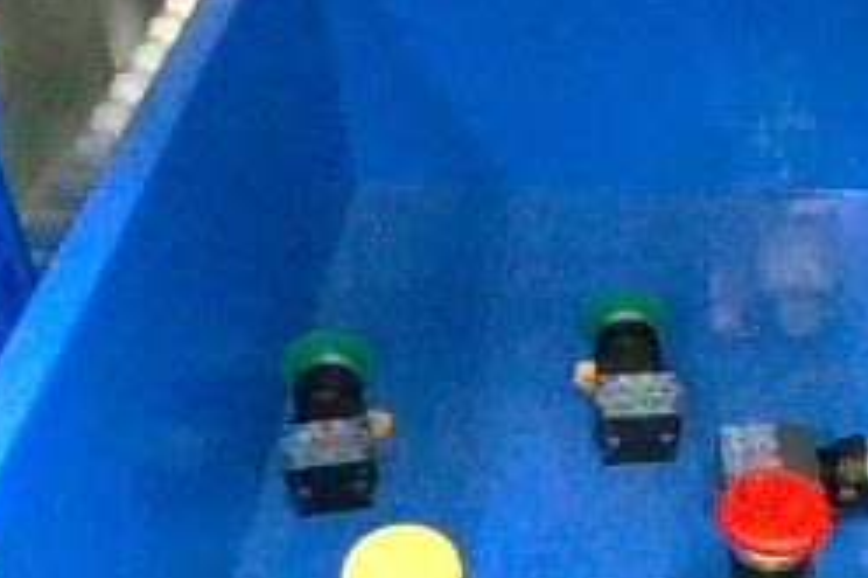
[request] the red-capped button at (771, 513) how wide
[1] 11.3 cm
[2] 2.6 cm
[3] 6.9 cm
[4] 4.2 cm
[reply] 4
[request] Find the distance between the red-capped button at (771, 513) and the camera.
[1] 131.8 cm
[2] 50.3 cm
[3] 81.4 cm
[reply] 2
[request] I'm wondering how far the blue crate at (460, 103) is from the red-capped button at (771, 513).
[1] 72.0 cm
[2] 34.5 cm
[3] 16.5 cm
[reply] 2
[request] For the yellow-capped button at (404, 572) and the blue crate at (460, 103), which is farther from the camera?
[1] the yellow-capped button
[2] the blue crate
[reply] 2
